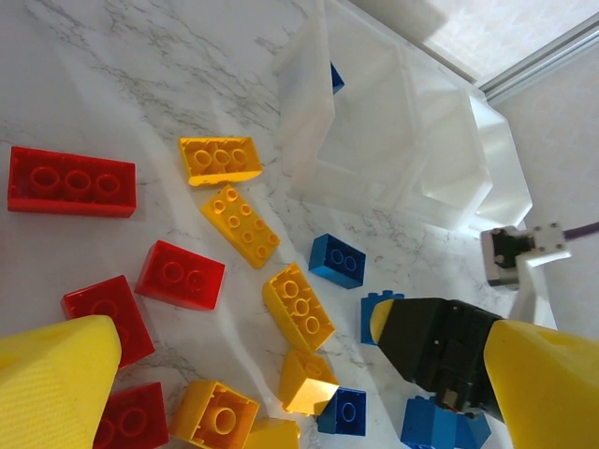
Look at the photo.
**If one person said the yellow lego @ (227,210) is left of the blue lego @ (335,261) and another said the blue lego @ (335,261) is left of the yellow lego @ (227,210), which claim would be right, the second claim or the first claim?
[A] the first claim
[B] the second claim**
A

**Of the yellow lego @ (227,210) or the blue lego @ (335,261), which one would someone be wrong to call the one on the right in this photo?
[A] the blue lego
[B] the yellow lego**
B

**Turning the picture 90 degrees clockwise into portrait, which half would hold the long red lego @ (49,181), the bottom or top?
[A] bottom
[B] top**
B

